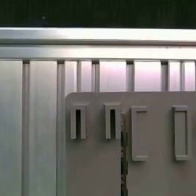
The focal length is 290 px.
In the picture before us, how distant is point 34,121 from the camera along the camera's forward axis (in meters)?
0.329

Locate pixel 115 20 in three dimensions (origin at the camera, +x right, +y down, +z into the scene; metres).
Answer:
(0.069, -0.315, 1.166)

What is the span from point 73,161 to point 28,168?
53 millimetres

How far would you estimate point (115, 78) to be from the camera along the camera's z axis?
1.080 feet

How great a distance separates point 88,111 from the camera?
322 millimetres

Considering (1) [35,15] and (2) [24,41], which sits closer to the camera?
(2) [24,41]

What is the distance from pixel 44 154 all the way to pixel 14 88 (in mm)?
83

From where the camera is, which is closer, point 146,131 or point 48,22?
point 146,131

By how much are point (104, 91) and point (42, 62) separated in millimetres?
79

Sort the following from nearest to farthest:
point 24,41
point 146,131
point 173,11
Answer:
point 146,131 < point 24,41 < point 173,11

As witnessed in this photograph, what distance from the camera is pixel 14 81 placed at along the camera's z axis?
0.331 meters

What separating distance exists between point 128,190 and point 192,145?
87 millimetres

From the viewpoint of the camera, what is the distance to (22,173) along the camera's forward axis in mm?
327

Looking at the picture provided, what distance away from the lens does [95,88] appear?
331 millimetres

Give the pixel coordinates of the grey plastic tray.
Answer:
[164, 186]

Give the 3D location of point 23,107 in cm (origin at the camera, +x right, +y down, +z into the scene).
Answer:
(-8.5, 1.0, 33.0)

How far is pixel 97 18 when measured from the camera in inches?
45.95

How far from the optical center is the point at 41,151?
1.073 feet
